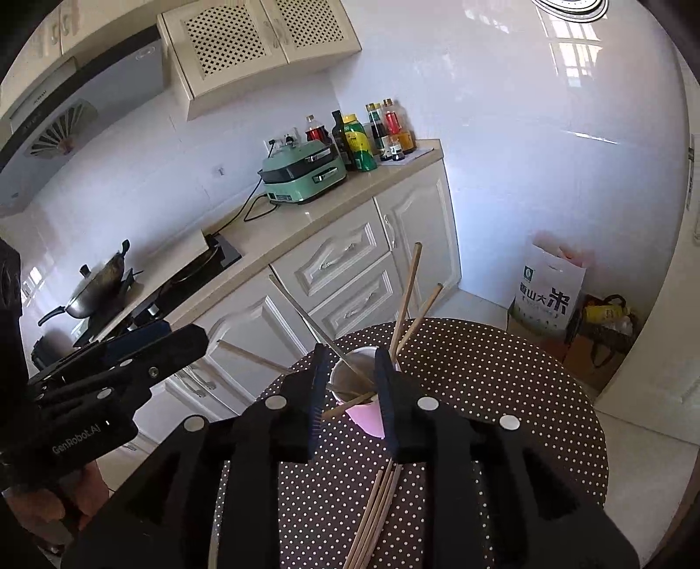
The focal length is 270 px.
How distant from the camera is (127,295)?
71.7cm

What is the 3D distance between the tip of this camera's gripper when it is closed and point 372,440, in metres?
0.256

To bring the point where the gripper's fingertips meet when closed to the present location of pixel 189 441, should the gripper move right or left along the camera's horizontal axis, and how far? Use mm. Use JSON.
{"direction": "left", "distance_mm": 46}

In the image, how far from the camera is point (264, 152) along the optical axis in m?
1.095

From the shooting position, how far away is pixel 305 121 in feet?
3.741

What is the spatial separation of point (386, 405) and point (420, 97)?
111.9 centimetres

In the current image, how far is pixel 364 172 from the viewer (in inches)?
38.11

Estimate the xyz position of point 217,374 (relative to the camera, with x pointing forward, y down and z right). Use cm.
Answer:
(72.2, 27.3, -40.1)

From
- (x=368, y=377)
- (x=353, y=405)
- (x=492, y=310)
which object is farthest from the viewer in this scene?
(x=492, y=310)

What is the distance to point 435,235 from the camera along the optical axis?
110.5 centimetres

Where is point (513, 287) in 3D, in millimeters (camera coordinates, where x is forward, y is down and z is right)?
(1066, 11, 746)

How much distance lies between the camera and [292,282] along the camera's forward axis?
77.9 cm

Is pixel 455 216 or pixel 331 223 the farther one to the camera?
pixel 455 216

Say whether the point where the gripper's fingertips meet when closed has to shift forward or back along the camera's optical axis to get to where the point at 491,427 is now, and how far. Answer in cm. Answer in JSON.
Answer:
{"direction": "back", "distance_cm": 6.0}

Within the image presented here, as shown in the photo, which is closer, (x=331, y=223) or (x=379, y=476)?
(x=379, y=476)

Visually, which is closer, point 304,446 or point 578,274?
point 304,446

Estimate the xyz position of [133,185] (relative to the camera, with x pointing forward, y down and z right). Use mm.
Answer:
(796, -416, -897)

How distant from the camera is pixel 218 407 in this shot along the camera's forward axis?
75.5cm

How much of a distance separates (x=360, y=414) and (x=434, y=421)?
8.75 inches

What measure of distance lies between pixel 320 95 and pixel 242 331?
3.876ft

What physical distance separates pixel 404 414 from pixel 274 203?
109.3 centimetres

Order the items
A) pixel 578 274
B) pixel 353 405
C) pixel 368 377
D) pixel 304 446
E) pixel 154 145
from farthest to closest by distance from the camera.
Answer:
pixel 154 145 > pixel 578 274 > pixel 368 377 > pixel 353 405 > pixel 304 446

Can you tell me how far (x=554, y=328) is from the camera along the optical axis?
2.537ft

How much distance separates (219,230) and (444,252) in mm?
1012

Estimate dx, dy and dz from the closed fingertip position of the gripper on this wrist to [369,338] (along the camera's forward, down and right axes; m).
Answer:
(0.334, 0.056, 0.034)

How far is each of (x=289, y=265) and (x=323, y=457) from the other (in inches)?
21.43

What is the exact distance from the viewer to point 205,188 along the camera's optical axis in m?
1.001
